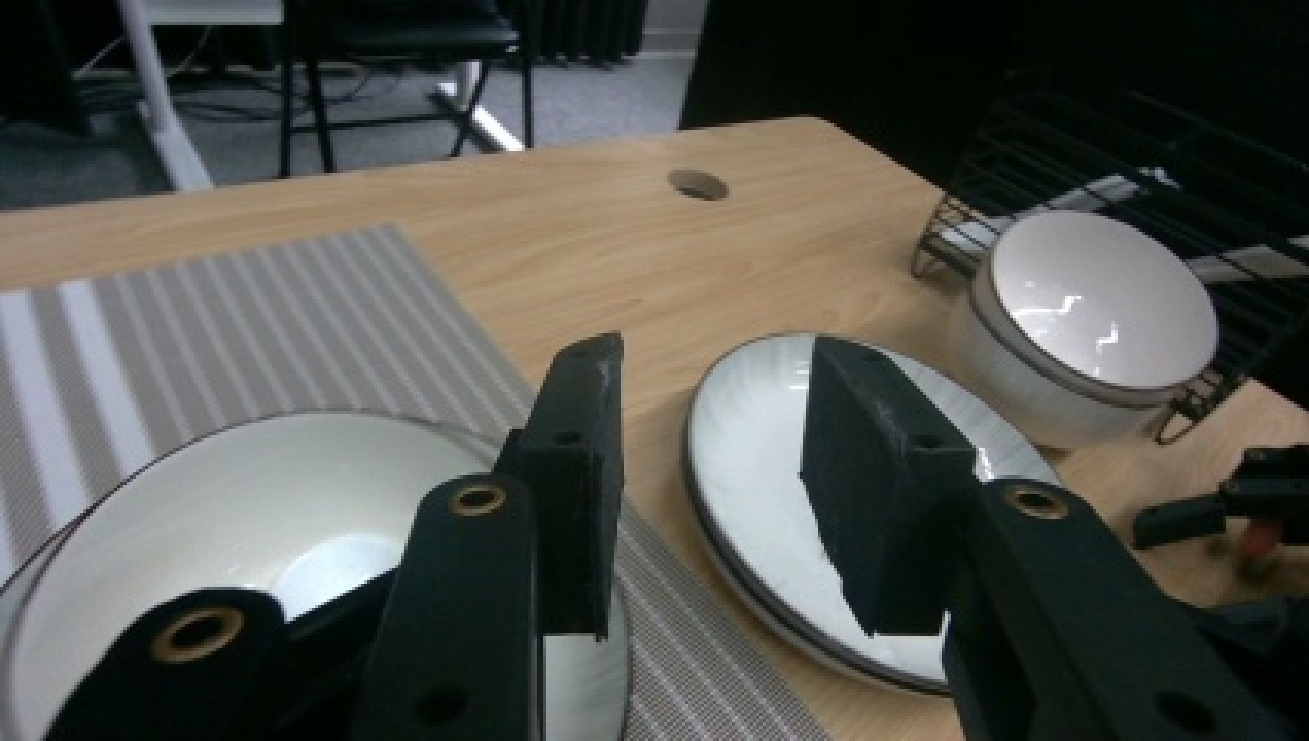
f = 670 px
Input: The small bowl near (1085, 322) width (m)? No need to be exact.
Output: 0.11 meters.
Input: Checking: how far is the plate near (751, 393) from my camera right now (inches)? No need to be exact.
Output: 13 inches.
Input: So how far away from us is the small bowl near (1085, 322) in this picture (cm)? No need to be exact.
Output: 34 centimeters.
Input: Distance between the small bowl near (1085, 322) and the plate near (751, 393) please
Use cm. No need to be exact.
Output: 17 centimeters.
